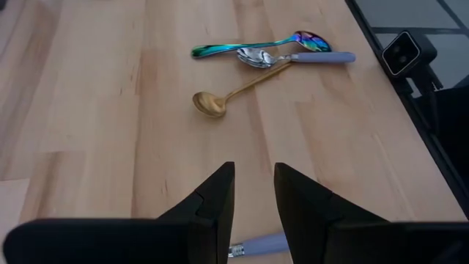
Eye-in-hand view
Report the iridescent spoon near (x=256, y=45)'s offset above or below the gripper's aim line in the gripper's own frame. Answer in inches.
2.3 inches up
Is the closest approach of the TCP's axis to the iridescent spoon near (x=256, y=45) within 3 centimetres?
no
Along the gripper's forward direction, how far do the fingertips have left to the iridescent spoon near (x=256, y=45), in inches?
9.7 inches
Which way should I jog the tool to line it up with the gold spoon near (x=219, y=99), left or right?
left
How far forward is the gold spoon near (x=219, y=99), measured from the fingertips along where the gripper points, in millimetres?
177 millimetres
